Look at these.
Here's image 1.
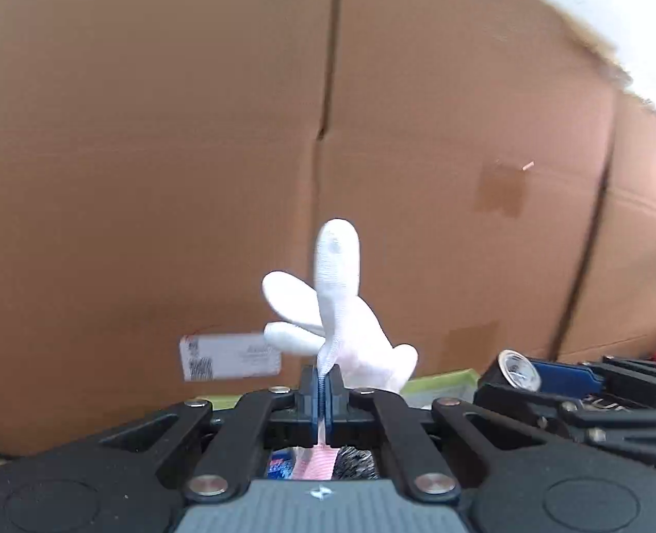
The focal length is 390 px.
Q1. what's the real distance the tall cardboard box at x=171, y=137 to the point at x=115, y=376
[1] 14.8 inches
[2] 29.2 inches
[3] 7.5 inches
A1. [3]

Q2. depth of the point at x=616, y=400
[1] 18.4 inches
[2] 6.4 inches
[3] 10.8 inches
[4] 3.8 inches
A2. [2]

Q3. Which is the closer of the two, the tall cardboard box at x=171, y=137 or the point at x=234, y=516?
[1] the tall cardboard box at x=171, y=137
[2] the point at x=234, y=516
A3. [2]

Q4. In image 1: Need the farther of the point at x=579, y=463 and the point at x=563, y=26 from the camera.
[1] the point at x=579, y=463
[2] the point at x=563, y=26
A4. [2]

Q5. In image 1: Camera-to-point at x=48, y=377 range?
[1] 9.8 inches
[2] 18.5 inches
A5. [1]

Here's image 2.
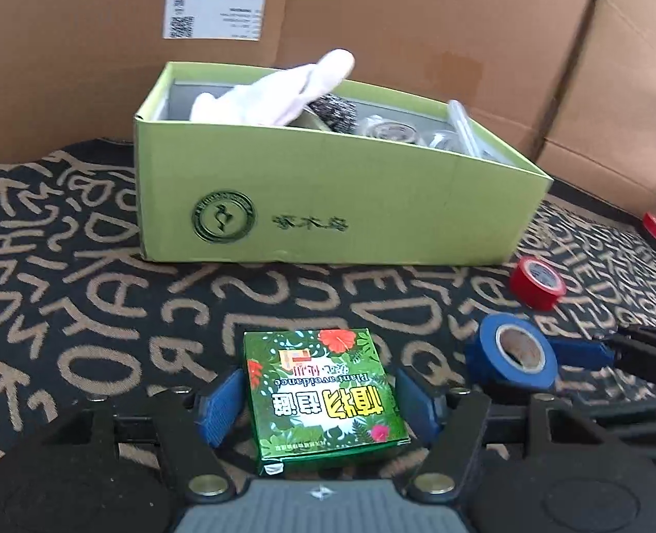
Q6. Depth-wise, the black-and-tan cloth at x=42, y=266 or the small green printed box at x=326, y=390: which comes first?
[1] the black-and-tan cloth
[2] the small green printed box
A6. [2]

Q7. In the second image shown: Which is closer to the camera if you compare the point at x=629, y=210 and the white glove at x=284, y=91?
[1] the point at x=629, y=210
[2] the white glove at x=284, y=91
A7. [2]

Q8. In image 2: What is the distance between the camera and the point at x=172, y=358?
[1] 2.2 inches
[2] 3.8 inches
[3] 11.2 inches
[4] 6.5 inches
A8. [4]

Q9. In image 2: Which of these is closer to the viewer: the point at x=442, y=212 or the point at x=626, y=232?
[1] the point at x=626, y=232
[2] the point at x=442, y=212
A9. [2]

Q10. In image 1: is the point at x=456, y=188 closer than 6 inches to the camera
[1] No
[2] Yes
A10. [1]

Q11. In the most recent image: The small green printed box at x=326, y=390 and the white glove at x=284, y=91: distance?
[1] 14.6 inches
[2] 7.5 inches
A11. [2]

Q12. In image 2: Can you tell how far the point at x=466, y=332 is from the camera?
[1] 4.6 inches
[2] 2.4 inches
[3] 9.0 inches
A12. [3]

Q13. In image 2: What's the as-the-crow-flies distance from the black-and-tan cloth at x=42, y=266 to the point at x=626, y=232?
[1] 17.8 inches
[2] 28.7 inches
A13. [2]

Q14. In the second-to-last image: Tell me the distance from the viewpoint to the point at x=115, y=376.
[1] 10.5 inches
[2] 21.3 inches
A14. [1]

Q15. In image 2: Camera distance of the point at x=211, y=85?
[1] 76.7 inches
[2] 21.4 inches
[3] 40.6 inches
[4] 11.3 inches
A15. [4]

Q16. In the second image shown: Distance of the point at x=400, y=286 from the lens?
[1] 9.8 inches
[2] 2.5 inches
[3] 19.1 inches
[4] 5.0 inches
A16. [1]

